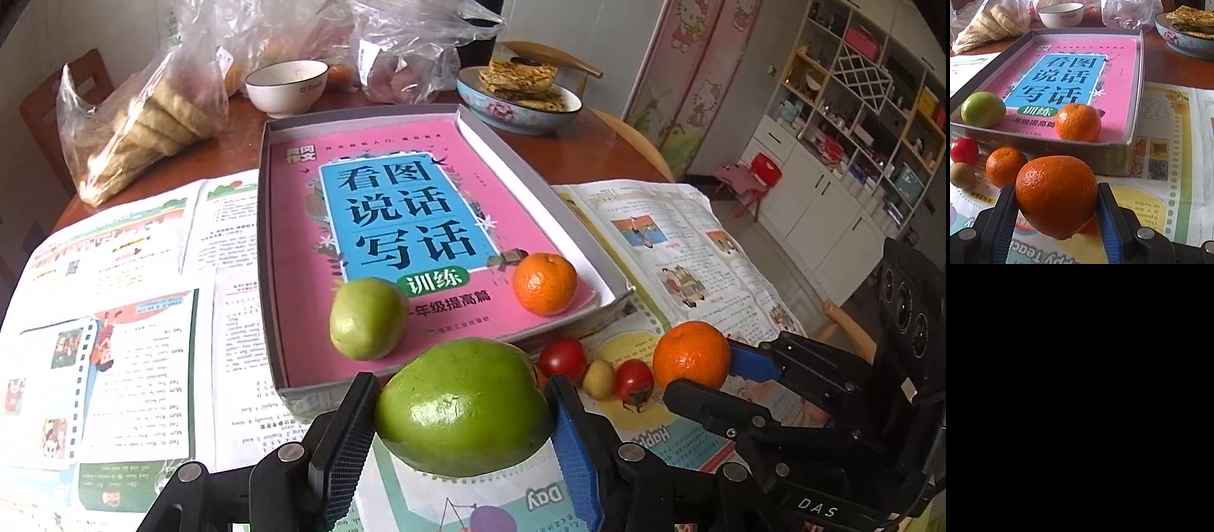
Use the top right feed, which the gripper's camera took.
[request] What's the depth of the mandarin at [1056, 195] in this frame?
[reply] Roughly 100 millimetres from the viewpoint.
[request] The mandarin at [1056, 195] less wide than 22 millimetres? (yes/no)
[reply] no
